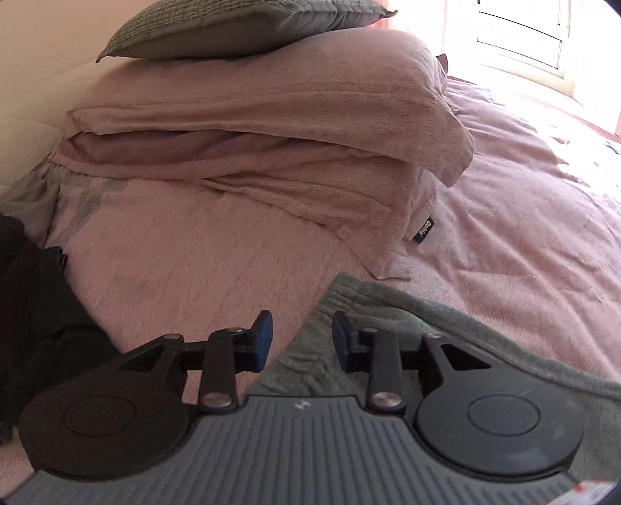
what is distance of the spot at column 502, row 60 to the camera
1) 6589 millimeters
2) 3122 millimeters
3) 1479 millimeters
3
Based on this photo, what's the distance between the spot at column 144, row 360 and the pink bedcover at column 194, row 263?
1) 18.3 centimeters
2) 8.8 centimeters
1
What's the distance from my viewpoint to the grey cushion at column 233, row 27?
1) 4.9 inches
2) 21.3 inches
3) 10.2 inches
3
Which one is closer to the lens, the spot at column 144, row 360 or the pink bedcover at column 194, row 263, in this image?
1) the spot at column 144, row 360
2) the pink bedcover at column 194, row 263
1
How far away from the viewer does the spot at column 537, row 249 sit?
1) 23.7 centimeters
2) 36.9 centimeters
1
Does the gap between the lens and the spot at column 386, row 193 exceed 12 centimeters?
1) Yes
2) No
1
